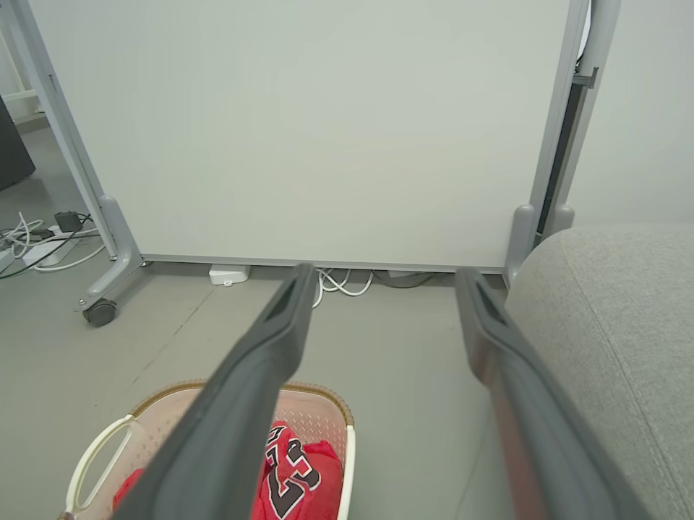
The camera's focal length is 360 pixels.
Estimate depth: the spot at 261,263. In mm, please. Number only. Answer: 912
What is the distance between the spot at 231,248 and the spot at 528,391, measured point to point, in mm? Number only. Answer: 901
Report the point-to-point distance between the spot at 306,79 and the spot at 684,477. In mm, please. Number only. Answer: 710
